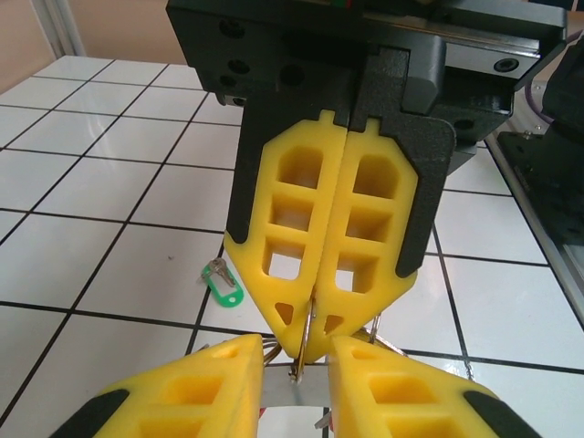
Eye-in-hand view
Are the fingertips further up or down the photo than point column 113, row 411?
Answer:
Up
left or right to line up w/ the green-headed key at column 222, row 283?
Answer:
Left
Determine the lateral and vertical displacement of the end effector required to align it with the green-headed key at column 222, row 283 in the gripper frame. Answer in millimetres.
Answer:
59 mm to the left; 108 mm down
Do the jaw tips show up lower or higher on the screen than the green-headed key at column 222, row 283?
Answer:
Lower
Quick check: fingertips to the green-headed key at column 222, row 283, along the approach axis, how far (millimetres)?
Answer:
177 mm
